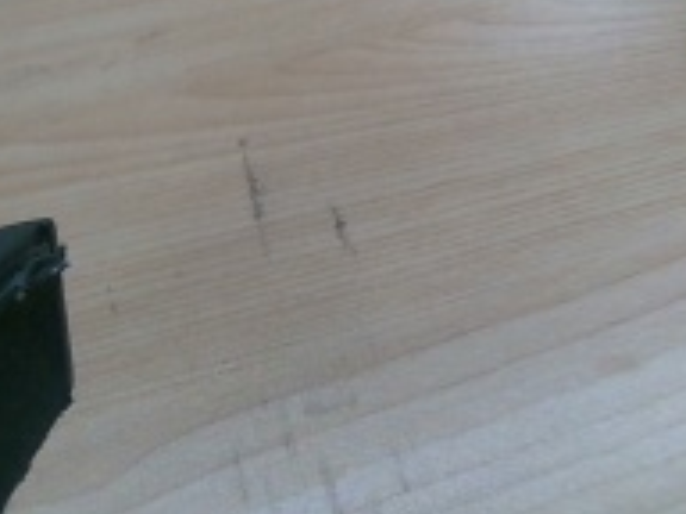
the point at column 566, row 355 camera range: 19.1 cm
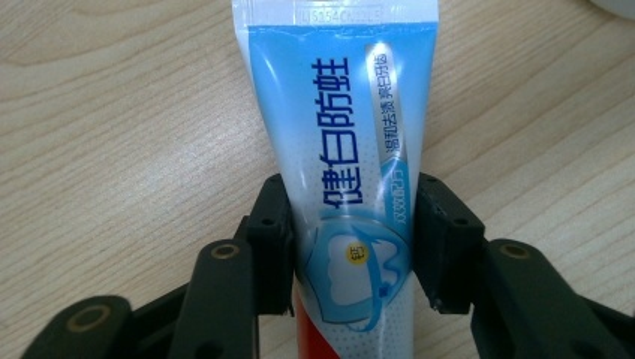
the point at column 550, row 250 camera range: 10.9 cm
